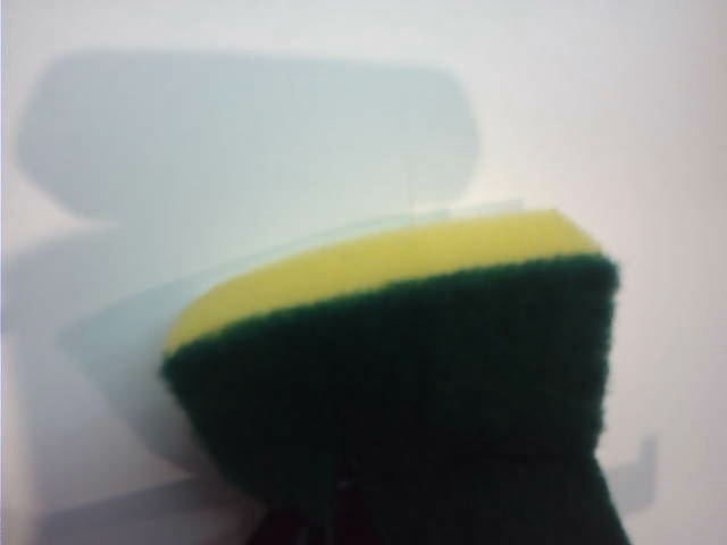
Q: Estimate how far from the lens pixel (554,186) is. [inches] No need to be exact.
A: The depth is 4 inches.
Q: What's the camera's distance to pixel (159,225) in inches? No need to be exact.
A: Roughly 3 inches.
Q: Tell me how far into the scene pixel (56,520) sits, measured from the camera. [inches] No need to be exact.
A: Depth: 3 inches.
Q: Now determine: pixel (74,513) or pixel (684,278), which is farther from the camera?
A: I think pixel (684,278).
Q: I'd like to know which is nearer the camera: pixel (88,236) or pixel (519,169).
A: That's pixel (88,236).
Q: Any idea how far pixel (56,520) is from pixel (519,169) in inches? No need to be exact.
A: Close to 4 inches.
Q: Based on this photo, what's the distance between pixel (554,186) and pixel (74,513) in inches? No need to be exact.
A: About 4 inches apart.
